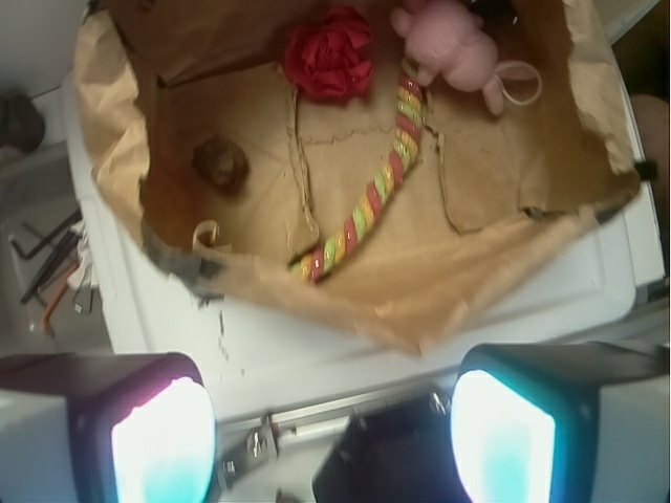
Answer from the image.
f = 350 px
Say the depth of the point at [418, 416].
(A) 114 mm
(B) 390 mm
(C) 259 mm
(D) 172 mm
C

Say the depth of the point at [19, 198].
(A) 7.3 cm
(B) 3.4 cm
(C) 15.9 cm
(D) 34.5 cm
D

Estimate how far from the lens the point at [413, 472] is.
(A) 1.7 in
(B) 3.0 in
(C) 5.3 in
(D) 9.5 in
D

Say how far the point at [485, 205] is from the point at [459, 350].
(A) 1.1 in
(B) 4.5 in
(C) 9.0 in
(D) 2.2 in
B

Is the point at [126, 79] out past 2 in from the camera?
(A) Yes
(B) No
A

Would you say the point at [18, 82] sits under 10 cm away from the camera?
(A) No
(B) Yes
A

